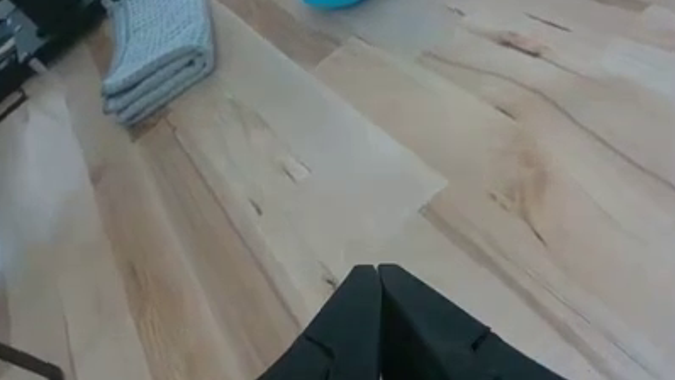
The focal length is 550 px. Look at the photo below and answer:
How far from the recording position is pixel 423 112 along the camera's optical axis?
11.80 inches

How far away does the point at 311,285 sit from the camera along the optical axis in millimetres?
267

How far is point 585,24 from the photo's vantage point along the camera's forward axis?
0.928ft

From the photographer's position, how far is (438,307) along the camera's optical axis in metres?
0.09

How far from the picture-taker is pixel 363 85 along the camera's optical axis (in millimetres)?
336

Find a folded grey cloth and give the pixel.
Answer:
(161, 38)

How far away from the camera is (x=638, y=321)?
193 mm

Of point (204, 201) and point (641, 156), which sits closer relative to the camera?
point (641, 156)

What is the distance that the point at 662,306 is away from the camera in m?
0.19

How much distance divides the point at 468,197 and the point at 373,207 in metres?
0.05

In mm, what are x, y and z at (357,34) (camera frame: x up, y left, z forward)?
(104, -13, 371)

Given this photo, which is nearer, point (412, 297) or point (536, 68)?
point (412, 297)

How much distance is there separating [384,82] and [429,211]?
10.2 cm

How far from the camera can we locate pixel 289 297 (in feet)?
0.88

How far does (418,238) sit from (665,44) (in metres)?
0.14

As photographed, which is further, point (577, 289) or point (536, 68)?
point (536, 68)

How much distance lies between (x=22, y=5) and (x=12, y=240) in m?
0.31

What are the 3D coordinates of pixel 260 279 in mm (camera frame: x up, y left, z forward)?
(-46, 40, 284)
